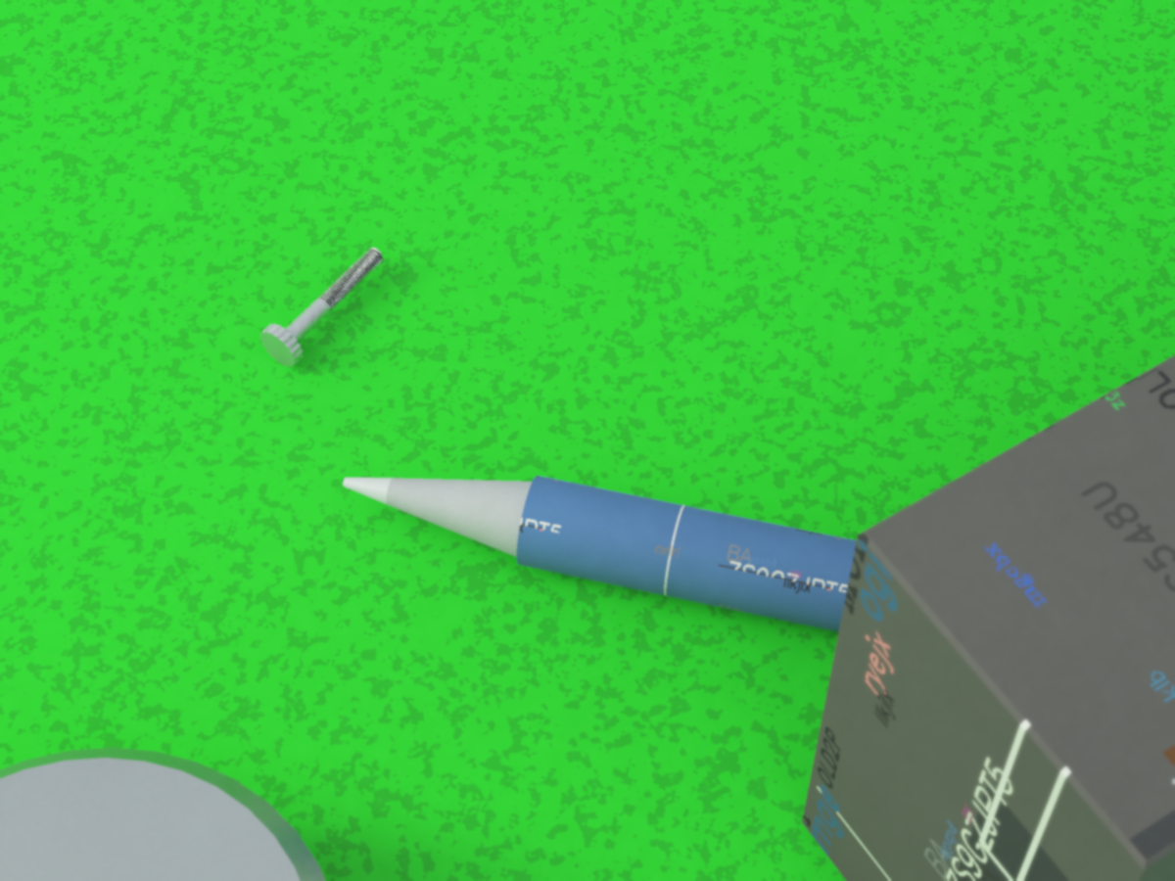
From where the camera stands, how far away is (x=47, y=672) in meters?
0.405

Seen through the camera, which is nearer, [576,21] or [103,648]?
[103,648]

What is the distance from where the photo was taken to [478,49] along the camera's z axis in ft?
1.650

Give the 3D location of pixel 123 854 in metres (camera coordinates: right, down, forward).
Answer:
(-0.075, 0.067, 0.346)

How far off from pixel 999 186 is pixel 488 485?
145mm

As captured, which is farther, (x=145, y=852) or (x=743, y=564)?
(x=743, y=564)

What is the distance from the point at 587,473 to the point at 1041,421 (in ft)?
0.310

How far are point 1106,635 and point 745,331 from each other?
0.168 meters

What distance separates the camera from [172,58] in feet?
1.643

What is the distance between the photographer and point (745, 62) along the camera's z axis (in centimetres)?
50.1

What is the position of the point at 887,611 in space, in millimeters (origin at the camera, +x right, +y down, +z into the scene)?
(44, 25, 312)

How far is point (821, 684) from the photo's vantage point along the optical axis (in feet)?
1.326

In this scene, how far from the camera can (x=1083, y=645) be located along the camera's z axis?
297 millimetres

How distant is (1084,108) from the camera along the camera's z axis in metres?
0.492

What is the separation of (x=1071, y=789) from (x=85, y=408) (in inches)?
9.28

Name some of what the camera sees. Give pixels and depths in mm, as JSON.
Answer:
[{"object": "bolt", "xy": [291, 336], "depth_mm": 441}]

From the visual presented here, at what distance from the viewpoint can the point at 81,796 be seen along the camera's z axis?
13.85 inches

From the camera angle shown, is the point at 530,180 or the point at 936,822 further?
the point at 530,180
